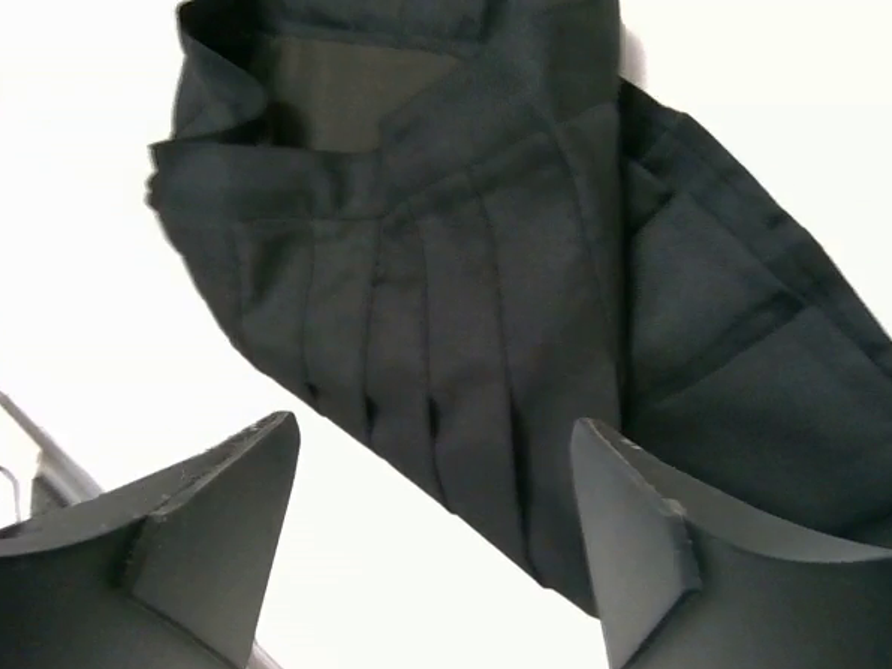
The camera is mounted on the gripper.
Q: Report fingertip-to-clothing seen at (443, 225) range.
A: about 16.1 cm
